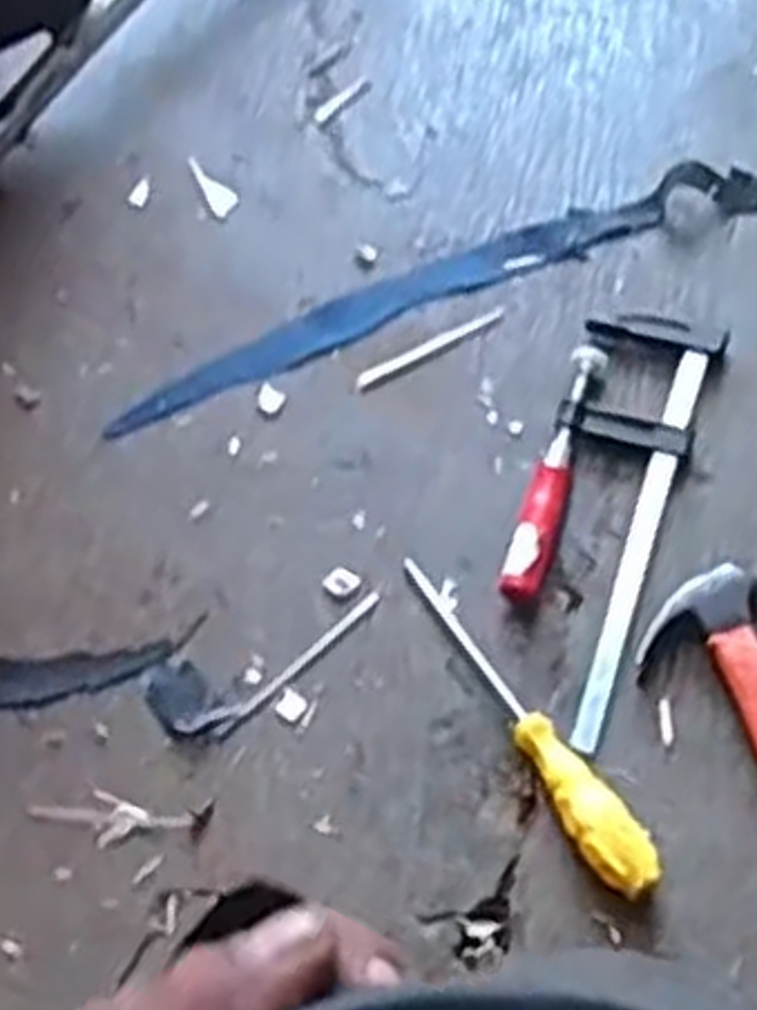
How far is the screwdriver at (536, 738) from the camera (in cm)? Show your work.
Opposite edges: (401, 565), (658, 886)
Physical span across the view ≈ 21.3 cm
Span in pixels = √((658 − 401)² + (886 − 565)²) = 411 px
Focal length ≈ 1490 px
Distance = focal length × physical span ÷ span in pixels = 1490 × 21.3 ÷ 411 = 77.2 cm
